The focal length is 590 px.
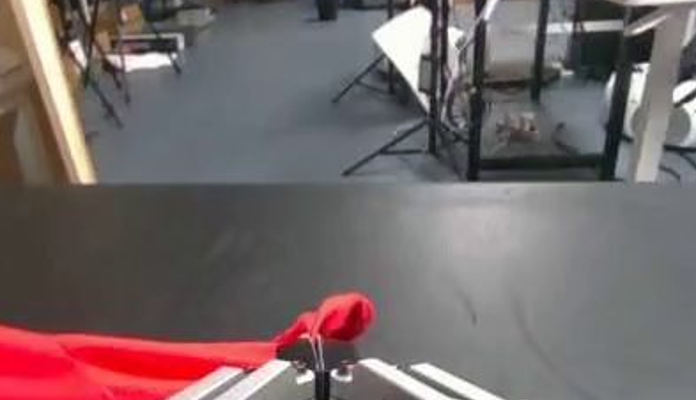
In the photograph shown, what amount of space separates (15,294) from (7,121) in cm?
88.1

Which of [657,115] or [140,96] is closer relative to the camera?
[657,115]

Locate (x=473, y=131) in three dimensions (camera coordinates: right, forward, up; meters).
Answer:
(0.453, 2.199, 0.248)

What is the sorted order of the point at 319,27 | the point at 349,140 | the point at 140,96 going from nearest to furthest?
the point at 349,140
the point at 140,96
the point at 319,27

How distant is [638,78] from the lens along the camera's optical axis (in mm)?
2596

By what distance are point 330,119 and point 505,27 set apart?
157.5 cm

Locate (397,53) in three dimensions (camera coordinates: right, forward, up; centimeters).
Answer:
(24.5, 303.8, 74.5)

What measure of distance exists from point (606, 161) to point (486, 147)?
504 millimetres

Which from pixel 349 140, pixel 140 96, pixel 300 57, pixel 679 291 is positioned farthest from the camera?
pixel 300 57

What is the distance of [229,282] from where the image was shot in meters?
0.407

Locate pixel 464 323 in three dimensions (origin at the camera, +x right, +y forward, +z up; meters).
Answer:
(0.070, 0.360, -0.075)

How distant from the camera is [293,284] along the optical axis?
0.402m

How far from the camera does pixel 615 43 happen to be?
3.501 m

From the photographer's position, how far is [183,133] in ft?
10.190

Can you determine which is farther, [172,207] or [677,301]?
[172,207]

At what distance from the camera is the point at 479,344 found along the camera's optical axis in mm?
344

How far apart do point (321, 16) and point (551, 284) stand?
5673 mm

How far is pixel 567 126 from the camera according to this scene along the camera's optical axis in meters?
2.831

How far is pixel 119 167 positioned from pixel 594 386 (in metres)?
2.762

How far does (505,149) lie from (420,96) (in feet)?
2.042

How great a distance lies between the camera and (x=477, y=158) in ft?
7.339

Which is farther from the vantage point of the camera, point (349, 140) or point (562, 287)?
point (349, 140)

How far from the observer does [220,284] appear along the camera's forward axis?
40.5cm
